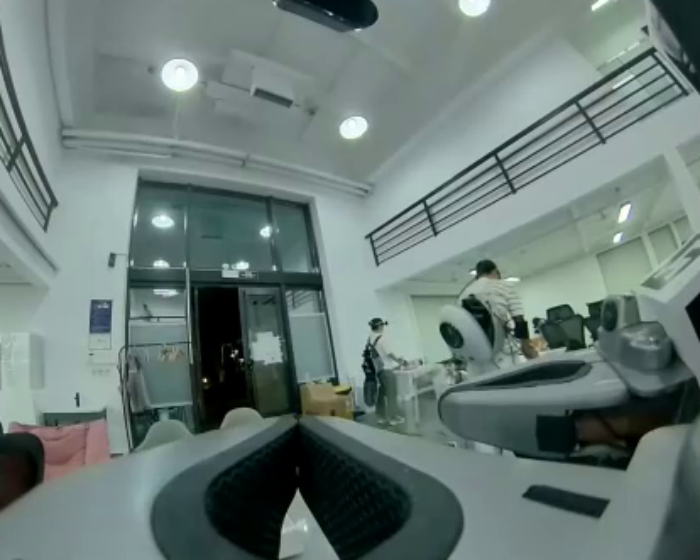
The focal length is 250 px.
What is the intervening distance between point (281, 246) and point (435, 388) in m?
4.20

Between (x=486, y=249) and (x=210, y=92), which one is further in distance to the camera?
(x=486, y=249)

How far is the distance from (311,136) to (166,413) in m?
6.03

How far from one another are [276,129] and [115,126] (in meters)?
3.17

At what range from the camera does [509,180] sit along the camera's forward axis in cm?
382.6

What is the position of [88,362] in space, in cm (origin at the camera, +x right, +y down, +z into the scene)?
(-320.8, 103.4, 205.2)

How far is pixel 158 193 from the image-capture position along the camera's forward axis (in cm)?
362.2

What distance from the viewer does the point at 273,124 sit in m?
4.14

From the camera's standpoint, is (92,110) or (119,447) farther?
(92,110)

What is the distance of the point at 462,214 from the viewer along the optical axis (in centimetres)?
451.3

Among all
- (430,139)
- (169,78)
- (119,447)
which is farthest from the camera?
(430,139)

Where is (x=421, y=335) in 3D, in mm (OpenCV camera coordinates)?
(1862, 1404, 6516)

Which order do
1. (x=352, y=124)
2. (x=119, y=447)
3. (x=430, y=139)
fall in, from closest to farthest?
(x=119, y=447), (x=352, y=124), (x=430, y=139)

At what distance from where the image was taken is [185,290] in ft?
11.34

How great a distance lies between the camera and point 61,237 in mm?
2148

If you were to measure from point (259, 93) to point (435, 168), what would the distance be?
11.496ft

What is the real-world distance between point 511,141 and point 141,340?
646.6 cm

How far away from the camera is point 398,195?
5.64 metres

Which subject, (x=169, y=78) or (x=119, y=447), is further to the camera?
(x=169, y=78)

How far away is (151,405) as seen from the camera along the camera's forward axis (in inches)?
102.76

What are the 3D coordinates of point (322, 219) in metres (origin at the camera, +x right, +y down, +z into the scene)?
(-0.584, -1.338, 5.510)

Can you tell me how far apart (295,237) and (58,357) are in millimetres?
4699

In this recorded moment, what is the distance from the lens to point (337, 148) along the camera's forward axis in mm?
5792
